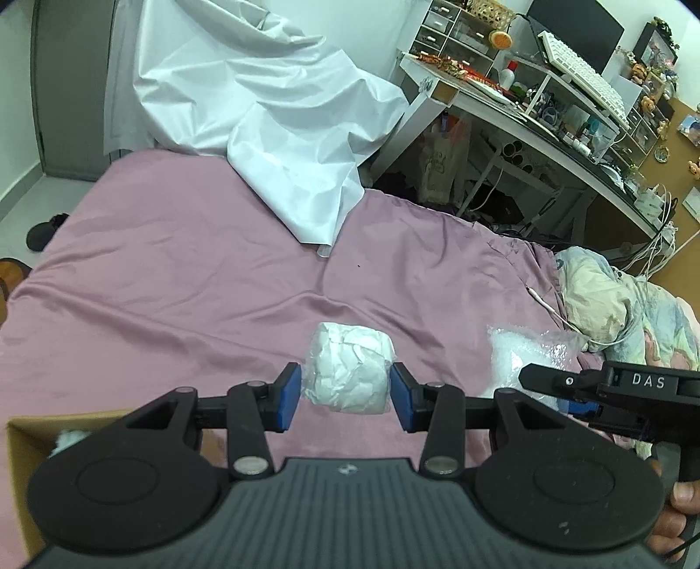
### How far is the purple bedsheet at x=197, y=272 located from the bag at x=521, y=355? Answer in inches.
13.5 in

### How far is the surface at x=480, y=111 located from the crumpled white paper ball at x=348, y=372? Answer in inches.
21.7 in

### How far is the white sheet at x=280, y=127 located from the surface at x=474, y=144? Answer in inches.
24.1 in

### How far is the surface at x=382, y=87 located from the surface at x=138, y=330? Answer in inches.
24.6 in

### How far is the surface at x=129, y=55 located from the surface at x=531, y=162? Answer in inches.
44.5 in

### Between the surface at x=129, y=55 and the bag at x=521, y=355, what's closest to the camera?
The bag at x=521, y=355

